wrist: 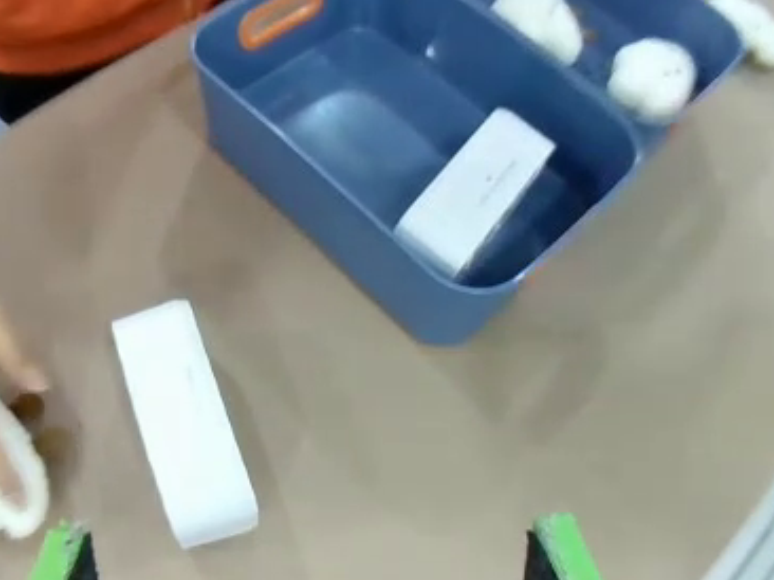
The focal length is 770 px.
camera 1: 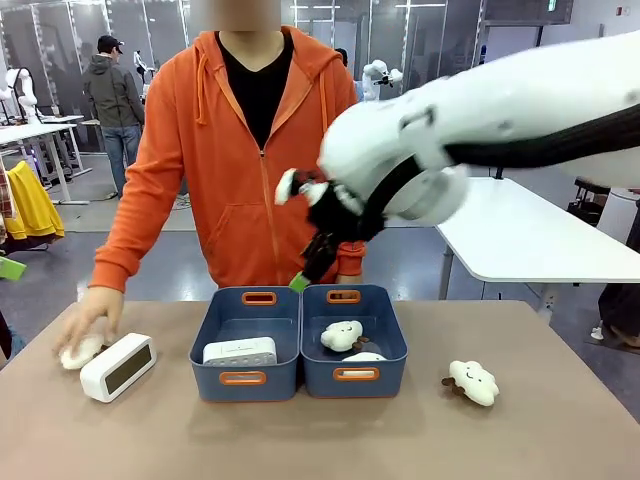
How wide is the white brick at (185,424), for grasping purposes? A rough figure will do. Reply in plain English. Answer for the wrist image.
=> The real-world width of the white brick at (185,424) is close to 0.05 metres.
